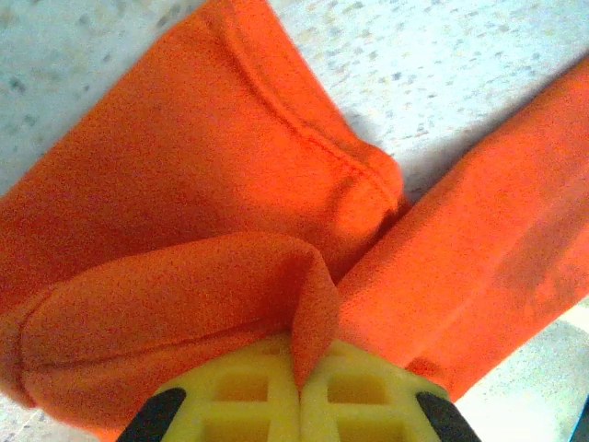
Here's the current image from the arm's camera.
What distance separates the orange-red t-shirt at column 202, row 184 from the camera? Round it. Spell it out. Ten centimetres
Using depth, how far is point column 346, row 179 from the orange-red t-shirt at column 202, row 184? Round it. Spell it out. Five centimetres
How much further away from here is point column 501, row 361 than point column 346, row 179? Round it. Spell it out. Thirteen centimetres
what depth is point column 89, row 87 at
Round it. Spell it out. Nine centimetres
What's the as-the-crow-flies distance from point column 89, row 87 to point column 533, row 373? Round it. Spell it out. Forty-three centimetres
Point column 437, row 101 vs point column 536, row 346, which is nearer the lens? Point column 437, row 101
Need to know if point column 217, row 92 is further from the camera than point column 533, row 373. Write 1 for yes and 0 for no. 0
